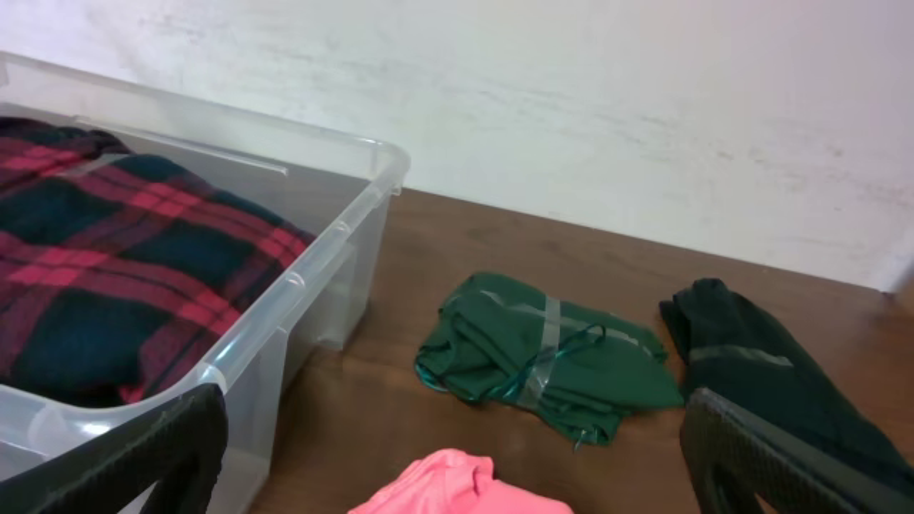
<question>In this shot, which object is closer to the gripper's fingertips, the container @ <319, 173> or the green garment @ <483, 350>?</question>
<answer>The green garment</answer>
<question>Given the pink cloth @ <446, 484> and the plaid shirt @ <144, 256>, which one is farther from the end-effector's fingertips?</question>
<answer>The plaid shirt</answer>
